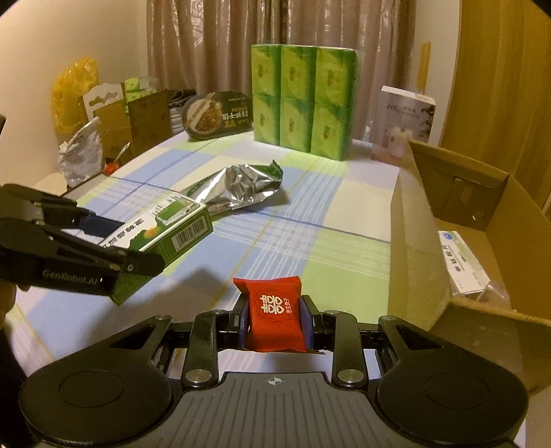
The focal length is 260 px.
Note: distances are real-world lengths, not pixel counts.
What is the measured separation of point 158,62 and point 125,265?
201.7cm

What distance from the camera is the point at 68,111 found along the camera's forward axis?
104.5 centimetres

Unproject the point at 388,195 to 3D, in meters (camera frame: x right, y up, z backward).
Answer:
(0.213, 0.056, -0.459)

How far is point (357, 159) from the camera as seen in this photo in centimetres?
58.6

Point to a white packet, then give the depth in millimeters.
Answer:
(462, 262), 280 millimeters

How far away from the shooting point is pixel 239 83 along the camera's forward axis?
4.822 feet

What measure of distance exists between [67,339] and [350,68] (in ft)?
2.071

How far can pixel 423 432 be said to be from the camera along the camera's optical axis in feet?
0.106

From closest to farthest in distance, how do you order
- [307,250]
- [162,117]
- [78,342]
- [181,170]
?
[78,342], [307,250], [181,170], [162,117]

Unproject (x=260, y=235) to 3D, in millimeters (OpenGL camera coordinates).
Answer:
(-21, -16, -358)

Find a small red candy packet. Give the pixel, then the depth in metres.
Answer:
[275, 314], 0.125 metres

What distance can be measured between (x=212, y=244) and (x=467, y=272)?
340 millimetres

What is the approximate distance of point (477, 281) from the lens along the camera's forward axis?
24.9cm

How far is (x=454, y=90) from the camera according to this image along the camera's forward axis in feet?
1.688

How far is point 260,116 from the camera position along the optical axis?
61.0 centimetres

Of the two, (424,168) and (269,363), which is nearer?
(269,363)

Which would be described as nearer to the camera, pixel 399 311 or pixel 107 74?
pixel 399 311

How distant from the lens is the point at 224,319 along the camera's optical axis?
97 millimetres

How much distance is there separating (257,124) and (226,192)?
12.38 inches
